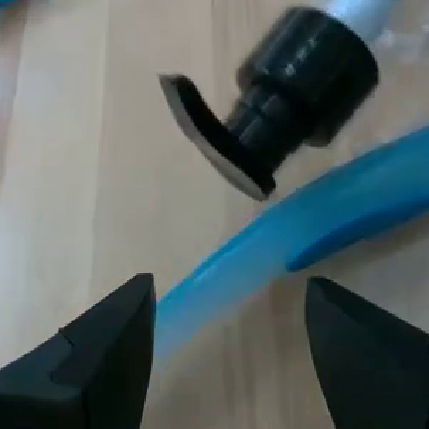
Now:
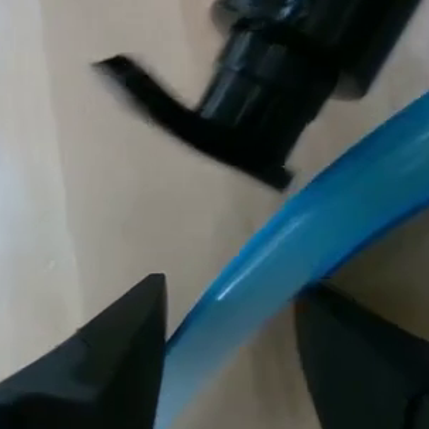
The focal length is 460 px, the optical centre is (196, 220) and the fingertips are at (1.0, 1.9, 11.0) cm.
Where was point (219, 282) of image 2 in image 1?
[203, 266]
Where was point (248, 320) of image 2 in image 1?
[220, 301]
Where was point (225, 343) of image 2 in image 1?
[200, 318]
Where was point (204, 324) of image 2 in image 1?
[184, 300]
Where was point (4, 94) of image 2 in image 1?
[62, 123]
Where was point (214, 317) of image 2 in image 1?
[193, 295]
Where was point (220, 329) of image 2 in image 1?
[198, 304]
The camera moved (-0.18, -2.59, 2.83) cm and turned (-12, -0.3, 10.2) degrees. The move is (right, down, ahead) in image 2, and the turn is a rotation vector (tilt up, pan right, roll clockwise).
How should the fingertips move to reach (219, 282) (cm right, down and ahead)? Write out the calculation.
In image 1: (203, 266)
Lens distortion: small
Corrected for the turn = (203, 266) rotated by (12, 0.3, -10.2) degrees = (205, 168)
Parallax in y = 168 - 282 = -114 px
Pixels from centre = 168 - 220 = -52 px
Depth = (focal length · move down - pixels from centre · move ahead) / parallax = (460 · (-2.59) - (-52) · 2.83) / (-114) = (-1191.4 - (-147.16)) / (-114) = -1044.24 / (-114) = 9.2 cm
Right of the camera = (x - centre x) · depth / focal length = (219 - 196) · 9.2 / 460 = 0.5 cm
Down from the camera = (y - centre y) · depth / focal length = (282 - 220) · 9.2 / 460 = 1.2 cm
Offset = (right, down, depth) - fingertips = (0.5, 1.2, 9.2) - (1.0, 1.9, 11.0) = (-0.5, -0.7, -1.8) cm
Between the fingers? maybe
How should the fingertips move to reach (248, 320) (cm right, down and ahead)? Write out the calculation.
In image 1: (220, 301)
Lens distortion: small
Corrected for the turn = (220, 301) rotated by (12, 0.3, -10.2) degrees = (227, 199)
Parallax in y = 199 - 320 = -121 px
Pixels from centre = 199 - 220 = -21 px
Depth = (focal length · move down - pixels from centre · move ahead) / parallax = (460 · (-2.59) - (-21) · 2.83) / (-121) = (-1191.4 - (-59.43)) / (-121) = -1131.97 / (-121) = 9.4 cm
Right of the camera = (x - centre x) · depth / focal length = (248 - 196) · 9.4 / 460 = 1.1 cm
Down from the camera = (y - centre y) · depth / focal length = (320 - 220) · 9.4 / 460 = 2.0 cm
Offset = (right, down, depth) - fingertips = (1.1, 2.0, 9.4) - (1.0, 1.9, 11.0) = (0.1, 0.1, -1.6) cm
Between the fingers? yes
